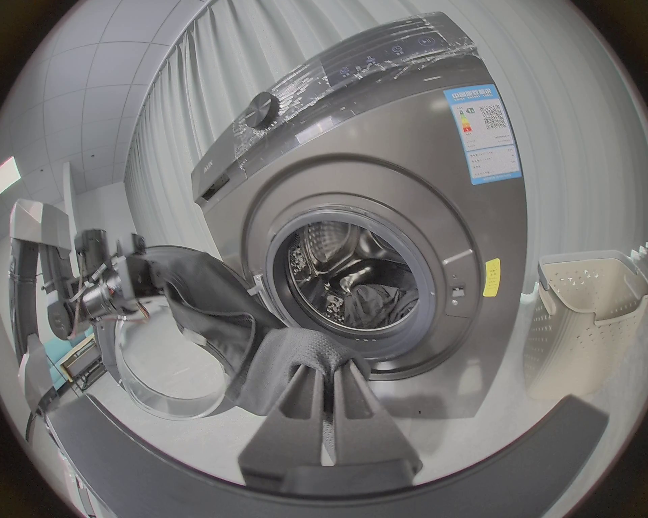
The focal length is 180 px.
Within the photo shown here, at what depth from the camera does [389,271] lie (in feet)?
1.873

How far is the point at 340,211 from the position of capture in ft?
0.787

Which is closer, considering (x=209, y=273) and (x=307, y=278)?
(x=209, y=273)

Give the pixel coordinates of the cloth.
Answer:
(304,351)

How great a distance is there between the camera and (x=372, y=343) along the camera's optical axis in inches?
14.34

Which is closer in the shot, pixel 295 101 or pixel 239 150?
pixel 295 101

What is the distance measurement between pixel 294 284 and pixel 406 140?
1.264ft

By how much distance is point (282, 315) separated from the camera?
409mm

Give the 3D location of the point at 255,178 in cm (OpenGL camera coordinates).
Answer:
(-11.9, 13.6, -27.2)

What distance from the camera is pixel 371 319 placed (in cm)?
43.6

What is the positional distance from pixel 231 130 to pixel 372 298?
0.509 metres

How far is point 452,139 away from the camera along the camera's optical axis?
141mm

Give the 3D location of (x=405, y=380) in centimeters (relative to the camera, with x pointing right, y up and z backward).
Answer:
(17.5, -26.6, -31.2)

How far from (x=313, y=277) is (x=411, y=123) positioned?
0.589 m

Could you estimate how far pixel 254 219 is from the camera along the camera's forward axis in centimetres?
32.5

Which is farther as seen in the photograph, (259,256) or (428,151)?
(259,256)

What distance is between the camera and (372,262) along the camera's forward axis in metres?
0.585

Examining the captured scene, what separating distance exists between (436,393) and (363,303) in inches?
11.40
